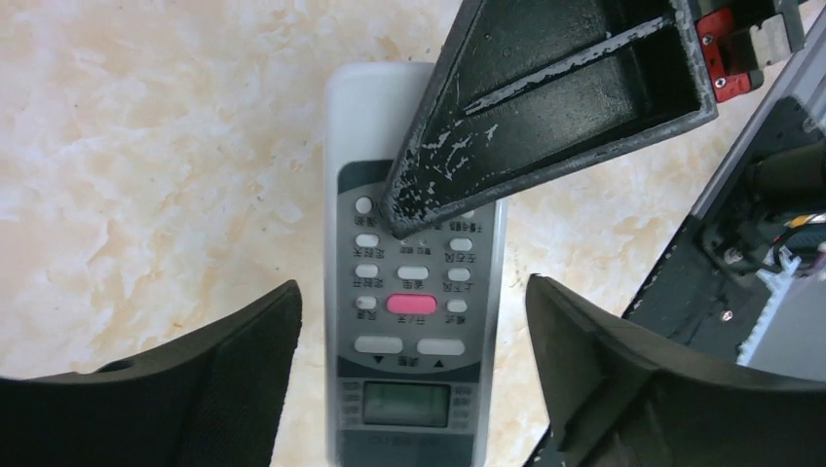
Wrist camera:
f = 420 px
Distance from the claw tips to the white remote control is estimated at 3 cm.
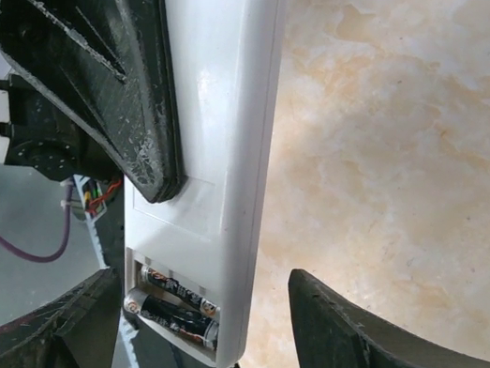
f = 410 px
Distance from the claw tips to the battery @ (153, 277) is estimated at 2 cm.
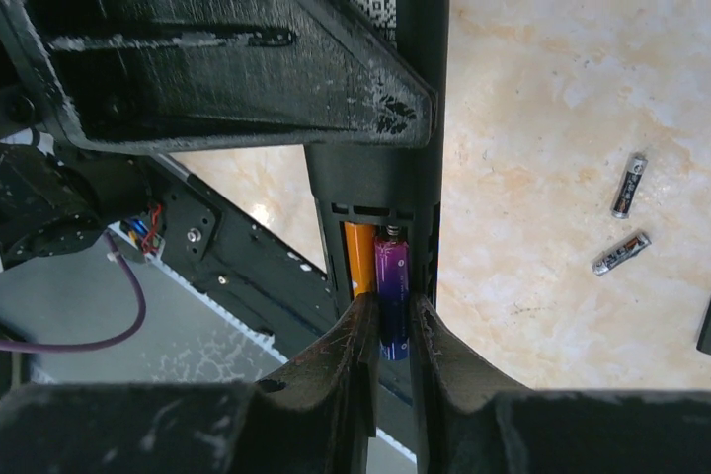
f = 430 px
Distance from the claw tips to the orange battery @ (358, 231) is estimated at 3 cm.
